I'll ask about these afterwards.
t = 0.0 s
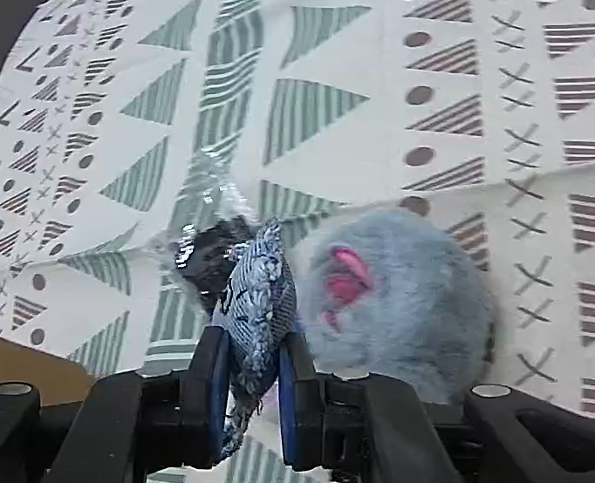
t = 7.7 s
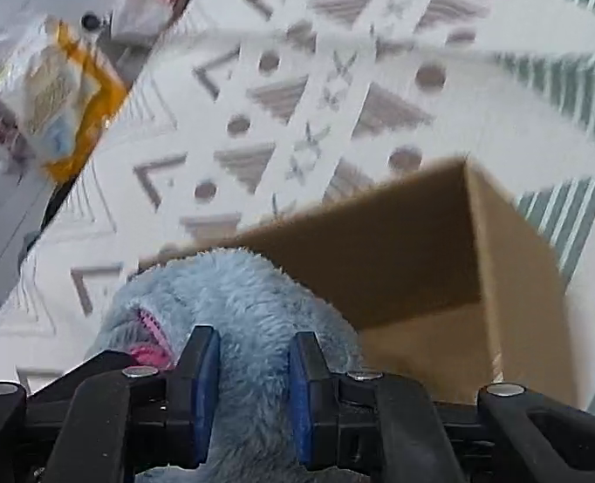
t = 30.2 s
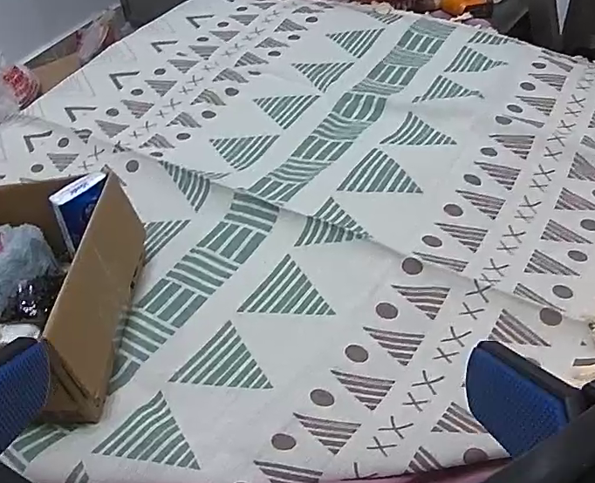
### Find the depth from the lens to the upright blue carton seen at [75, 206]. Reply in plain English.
507 mm.

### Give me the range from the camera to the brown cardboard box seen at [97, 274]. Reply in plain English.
I'd estimate 473 mm.

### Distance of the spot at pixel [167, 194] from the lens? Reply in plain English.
642 mm from the camera.

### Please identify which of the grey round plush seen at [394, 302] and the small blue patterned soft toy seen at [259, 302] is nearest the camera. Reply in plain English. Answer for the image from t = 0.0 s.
The small blue patterned soft toy, by the look of it.

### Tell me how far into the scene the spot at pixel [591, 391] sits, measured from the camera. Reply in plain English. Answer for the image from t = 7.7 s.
226 mm.

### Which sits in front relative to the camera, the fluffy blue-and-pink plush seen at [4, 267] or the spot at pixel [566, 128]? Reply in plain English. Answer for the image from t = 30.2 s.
The fluffy blue-and-pink plush seen at [4, 267] sits closer.

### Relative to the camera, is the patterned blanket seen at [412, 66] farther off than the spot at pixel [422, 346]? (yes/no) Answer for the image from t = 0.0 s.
yes

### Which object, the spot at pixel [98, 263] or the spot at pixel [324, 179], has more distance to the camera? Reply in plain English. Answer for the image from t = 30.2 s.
I'd go with the spot at pixel [324, 179].

